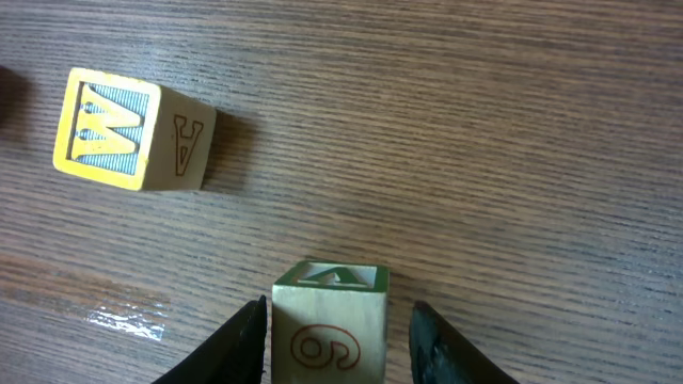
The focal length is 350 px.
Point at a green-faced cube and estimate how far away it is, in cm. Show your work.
Location: (328, 293)
Opposite edges: (273, 322), (385, 322)
Size in pixels = 385 - 273 = 112 px
Actual size ≈ 2.7 cm
Depth = focal length × actual size / size in pixels = 350 × 2.7 / 112 = 8.4 cm
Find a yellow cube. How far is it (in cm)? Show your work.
Location: (136, 129)
Opposite edges: (122, 186), (146, 82)
Size in pixels = √((146 - 122)² + (186 - 82)²) = 107 px
Actual size ≈ 2.9 cm
Depth = focal length × actual size / size in pixels = 350 × 2.9 / 107 = 9.5 cm
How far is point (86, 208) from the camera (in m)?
0.131
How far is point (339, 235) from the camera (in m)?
0.117
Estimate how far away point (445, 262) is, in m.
0.112
